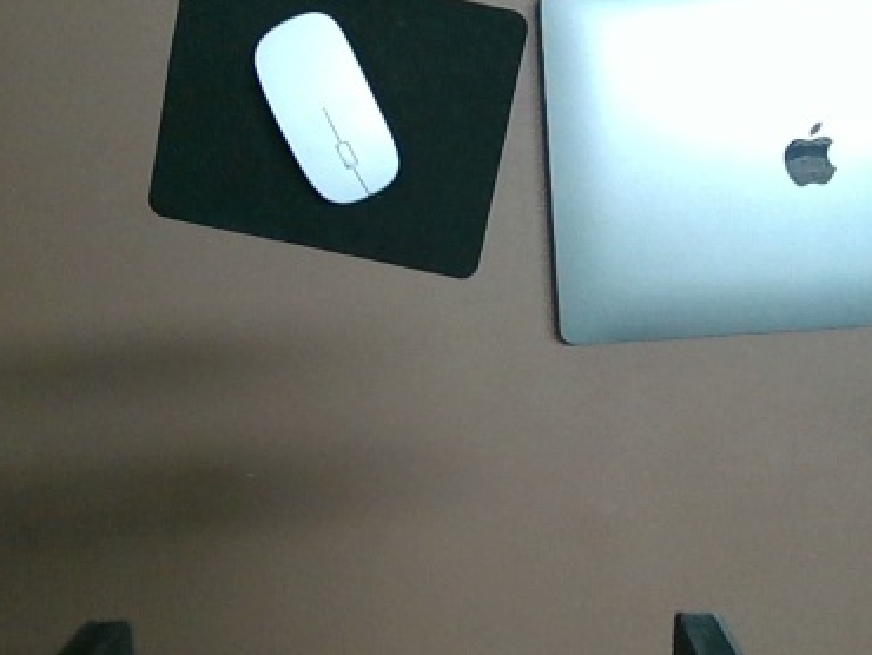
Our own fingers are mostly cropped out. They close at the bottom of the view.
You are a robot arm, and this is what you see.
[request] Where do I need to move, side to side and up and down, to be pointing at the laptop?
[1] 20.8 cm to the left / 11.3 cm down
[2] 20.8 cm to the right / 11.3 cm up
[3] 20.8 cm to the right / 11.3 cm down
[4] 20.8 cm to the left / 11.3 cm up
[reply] 2
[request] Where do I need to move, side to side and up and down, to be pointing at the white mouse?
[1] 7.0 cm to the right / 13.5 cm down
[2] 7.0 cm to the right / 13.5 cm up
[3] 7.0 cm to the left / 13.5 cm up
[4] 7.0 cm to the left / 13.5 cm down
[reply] 3
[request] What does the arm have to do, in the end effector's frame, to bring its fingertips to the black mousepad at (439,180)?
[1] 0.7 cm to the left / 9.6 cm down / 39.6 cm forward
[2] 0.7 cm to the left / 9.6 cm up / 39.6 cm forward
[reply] 2
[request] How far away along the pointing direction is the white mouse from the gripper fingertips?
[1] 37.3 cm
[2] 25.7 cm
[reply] 1
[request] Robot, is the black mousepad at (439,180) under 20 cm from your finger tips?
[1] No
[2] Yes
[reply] 1
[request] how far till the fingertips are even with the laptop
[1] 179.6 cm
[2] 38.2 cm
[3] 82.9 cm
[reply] 2
